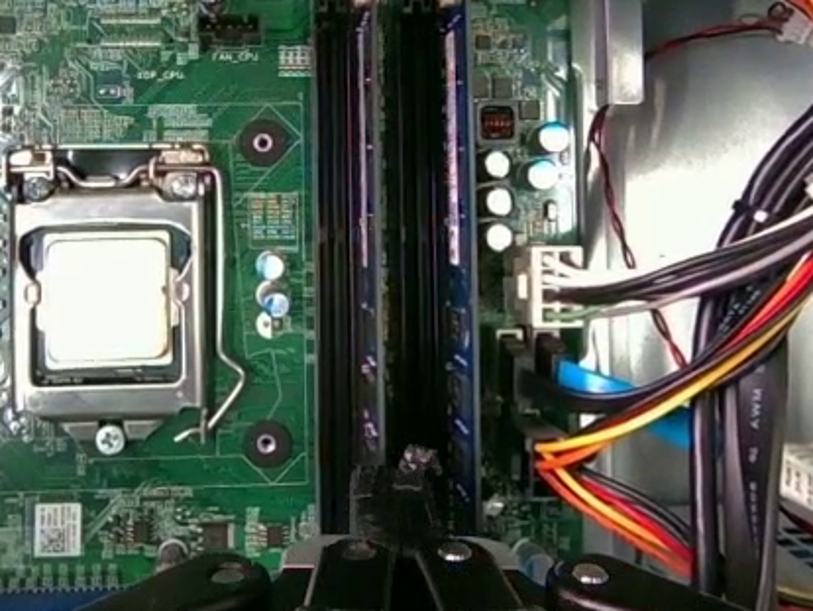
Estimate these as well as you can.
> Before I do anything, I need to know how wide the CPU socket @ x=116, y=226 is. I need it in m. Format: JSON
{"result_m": 0.049}
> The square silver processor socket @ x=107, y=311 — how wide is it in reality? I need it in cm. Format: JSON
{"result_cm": 3.1}
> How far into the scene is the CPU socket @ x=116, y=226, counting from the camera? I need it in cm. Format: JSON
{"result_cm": 18.9}
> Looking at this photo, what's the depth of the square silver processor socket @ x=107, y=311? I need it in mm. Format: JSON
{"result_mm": 187}
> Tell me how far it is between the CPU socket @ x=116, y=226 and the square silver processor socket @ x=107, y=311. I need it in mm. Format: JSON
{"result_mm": 20}
